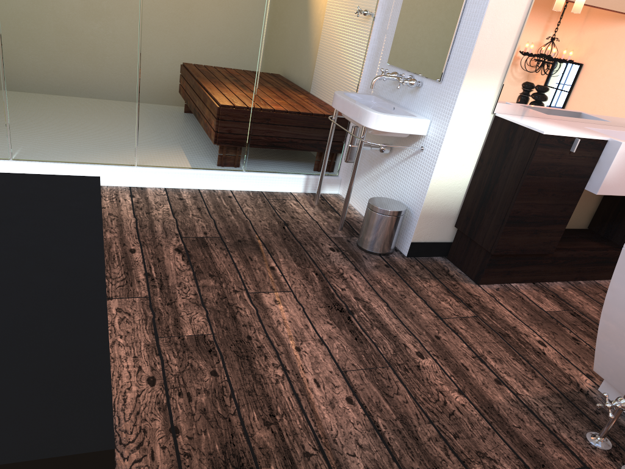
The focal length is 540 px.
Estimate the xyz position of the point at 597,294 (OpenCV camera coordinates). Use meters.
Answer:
(1.61, 0.22, 3.06)

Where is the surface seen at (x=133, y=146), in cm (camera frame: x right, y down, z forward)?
(-108, -67, 328)

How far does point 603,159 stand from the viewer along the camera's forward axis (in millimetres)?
2650

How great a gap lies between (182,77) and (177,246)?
3.60 feet

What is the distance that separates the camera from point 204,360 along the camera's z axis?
1966mm

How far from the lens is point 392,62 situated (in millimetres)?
3213

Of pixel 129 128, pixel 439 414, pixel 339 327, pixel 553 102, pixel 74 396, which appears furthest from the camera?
pixel 129 128

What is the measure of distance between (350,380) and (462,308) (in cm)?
89

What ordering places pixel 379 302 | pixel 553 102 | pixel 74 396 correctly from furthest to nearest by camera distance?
pixel 553 102, pixel 379 302, pixel 74 396

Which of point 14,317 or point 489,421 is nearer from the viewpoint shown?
point 14,317

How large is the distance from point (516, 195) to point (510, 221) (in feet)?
0.46

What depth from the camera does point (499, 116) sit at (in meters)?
2.74

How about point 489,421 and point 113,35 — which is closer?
point 489,421

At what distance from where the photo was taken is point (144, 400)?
174 centimetres

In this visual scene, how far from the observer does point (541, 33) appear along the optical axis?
103 inches

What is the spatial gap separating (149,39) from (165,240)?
1167 mm

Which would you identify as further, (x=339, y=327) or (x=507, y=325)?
(x=507, y=325)

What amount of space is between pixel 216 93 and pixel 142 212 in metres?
0.87

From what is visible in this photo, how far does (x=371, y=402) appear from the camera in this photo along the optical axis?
1918 mm

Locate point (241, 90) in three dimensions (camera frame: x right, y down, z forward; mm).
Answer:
(-438, -1023, 3333)

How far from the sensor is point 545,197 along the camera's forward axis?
2691mm

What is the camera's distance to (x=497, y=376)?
7.16ft

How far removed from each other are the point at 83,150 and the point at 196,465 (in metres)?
2.29
